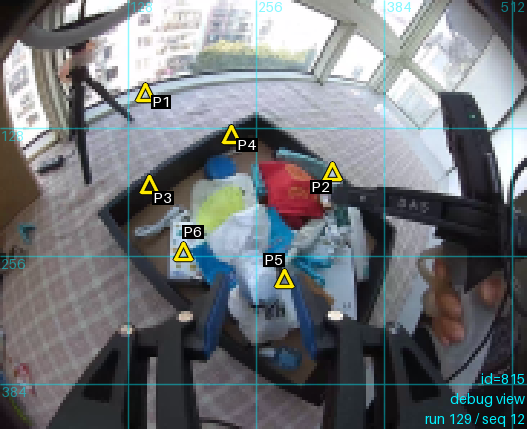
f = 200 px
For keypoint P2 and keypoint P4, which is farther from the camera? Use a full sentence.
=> Of keypoint P2 and keypoint P4, the more remote from the camera is keypoint P4.
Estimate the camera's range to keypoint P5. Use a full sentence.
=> The distance from the camera to keypoint P5 is 22.4 centimeters.
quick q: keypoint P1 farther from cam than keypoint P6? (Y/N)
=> Y.
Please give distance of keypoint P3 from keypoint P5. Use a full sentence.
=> As the crow flies, keypoint P3 to keypoint P5 is 20.8 centimeters.
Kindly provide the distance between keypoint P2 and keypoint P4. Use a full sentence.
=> Taking depth into account, keypoint P2 and keypoint P4 are 19.5 centimeters apart.
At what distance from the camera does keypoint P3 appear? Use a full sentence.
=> Keypoint P3 has a depth from the camera of 23.5 centimeters.
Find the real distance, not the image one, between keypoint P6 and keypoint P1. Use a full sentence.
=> The distance from keypoint P6 to keypoint P1 is 40.9 centimeters.
